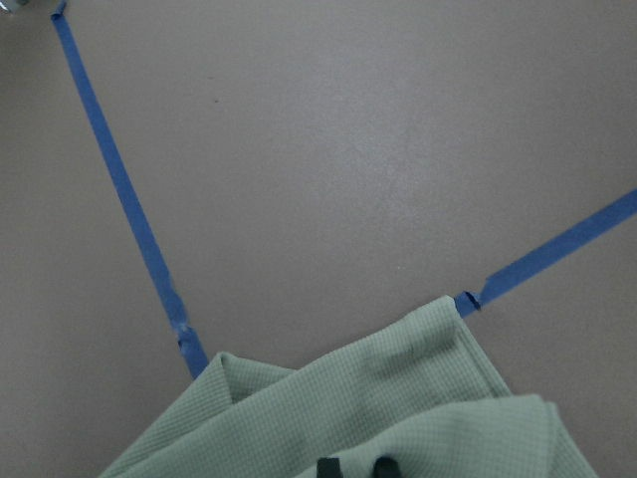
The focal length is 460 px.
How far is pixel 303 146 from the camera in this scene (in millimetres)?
263

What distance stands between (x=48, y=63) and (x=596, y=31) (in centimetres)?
36.6

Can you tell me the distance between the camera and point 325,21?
303 millimetres

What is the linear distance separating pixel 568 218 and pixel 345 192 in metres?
0.109

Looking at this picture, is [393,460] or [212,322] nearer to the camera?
[393,460]

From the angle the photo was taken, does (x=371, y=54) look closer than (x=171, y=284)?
No

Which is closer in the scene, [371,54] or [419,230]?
[419,230]

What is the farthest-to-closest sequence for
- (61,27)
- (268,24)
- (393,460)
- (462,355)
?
1. (61,27)
2. (268,24)
3. (462,355)
4. (393,460)

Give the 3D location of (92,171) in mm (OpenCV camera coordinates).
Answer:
(-141, -41, 285)

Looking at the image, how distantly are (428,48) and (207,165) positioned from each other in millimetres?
150

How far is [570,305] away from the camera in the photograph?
0.664 feet

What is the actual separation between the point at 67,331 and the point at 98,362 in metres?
0.027

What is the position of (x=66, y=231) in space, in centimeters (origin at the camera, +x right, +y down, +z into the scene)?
(-14.8, -0.3, 26.8)

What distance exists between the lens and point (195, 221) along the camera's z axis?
0.835 feet

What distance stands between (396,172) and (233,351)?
0.123 m

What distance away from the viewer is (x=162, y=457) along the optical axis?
193 millimetres

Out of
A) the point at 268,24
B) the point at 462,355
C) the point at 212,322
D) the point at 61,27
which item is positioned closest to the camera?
the point at 462,355

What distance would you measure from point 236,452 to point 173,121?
0.198 m

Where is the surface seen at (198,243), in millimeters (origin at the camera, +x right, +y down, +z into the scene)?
(-65, 3, 248)

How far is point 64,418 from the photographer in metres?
0.218

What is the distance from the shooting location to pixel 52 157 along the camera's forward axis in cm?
29.6

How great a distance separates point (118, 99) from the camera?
30.8 centimetres

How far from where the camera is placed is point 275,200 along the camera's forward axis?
251 mm
